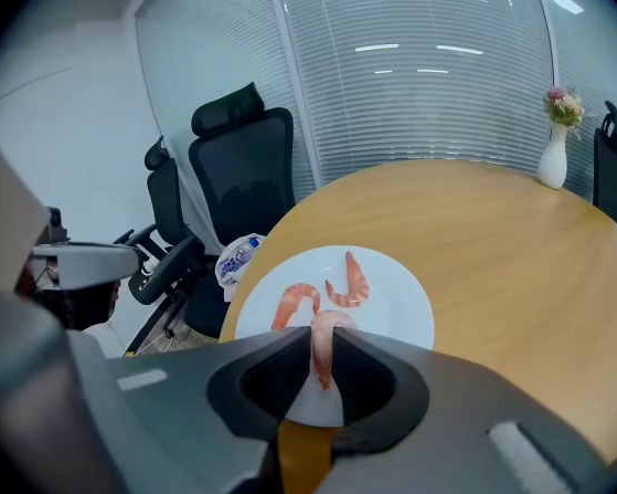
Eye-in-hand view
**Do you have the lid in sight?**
No

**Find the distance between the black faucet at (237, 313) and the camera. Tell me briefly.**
I can't find the black faucet in this picture.

